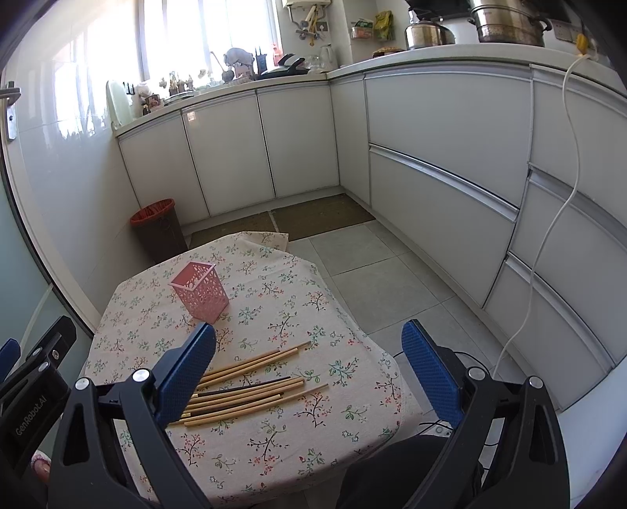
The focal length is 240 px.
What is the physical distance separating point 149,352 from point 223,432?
252mm

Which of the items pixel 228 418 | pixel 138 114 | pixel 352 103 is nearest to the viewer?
pixel 228 418

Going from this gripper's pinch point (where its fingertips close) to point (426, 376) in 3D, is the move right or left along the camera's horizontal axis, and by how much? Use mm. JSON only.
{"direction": "right", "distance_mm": 47}

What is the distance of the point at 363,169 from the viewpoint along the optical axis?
109.8 centimetres

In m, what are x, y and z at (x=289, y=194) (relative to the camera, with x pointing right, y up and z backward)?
(-0.120, 0.385, -1.417)

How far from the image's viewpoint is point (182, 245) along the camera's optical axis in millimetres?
1163

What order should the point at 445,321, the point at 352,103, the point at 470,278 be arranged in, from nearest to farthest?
the point at 470,278 < the point at 445,321 < the point at 352,103

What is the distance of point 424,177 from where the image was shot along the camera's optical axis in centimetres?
69.5

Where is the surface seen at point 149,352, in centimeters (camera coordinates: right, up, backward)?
(-33.4, -19.7, -39.8)

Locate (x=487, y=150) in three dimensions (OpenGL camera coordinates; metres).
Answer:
(0.424, 0.257, -0.416)

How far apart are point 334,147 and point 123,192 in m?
1.219

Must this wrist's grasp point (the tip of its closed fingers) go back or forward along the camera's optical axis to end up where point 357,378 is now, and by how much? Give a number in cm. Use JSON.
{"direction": "forward", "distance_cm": 20.2}

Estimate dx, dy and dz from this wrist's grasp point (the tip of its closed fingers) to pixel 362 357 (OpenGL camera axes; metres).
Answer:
(0.084, -0.122, -0.230)

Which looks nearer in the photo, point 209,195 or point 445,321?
point 445,321

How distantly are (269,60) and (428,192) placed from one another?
5.084ft

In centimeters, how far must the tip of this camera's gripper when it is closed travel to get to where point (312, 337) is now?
29.4

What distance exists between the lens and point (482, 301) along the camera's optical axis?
575mm

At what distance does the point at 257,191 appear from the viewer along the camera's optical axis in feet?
4.404

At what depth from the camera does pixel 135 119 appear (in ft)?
3.439

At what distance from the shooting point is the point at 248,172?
1260mm

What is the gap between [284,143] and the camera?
1221 mm

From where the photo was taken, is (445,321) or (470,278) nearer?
(470,278)

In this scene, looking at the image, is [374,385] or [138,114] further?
[138,114]

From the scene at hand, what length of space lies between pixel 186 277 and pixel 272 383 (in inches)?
10.90

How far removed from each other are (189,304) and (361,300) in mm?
561

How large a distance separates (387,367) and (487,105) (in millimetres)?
601

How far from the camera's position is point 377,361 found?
1.221 ft
